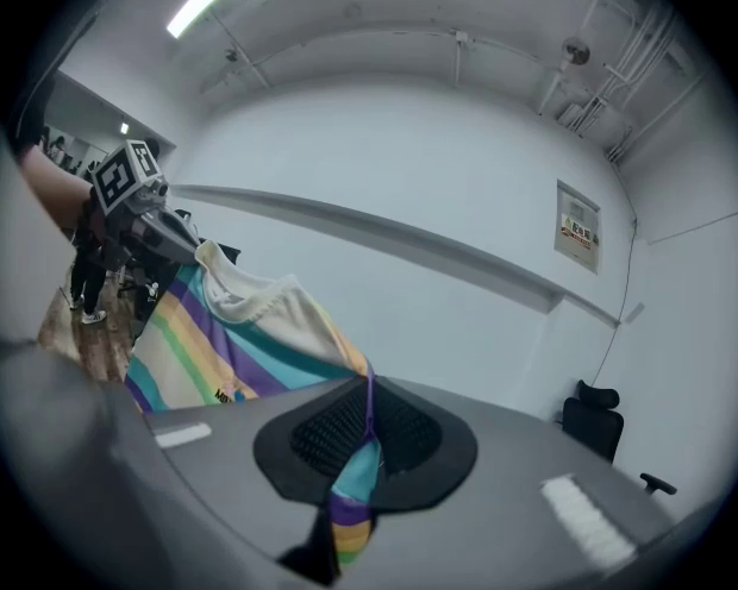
The real-world distance between point <470, 328> and point <438, 359> is approximately 10 inches.
The depth gap between point <470, 328> and the farther point <323, 268> is 8 inches.
The z-distance from the camera to point <438, 359> is 39 inches.
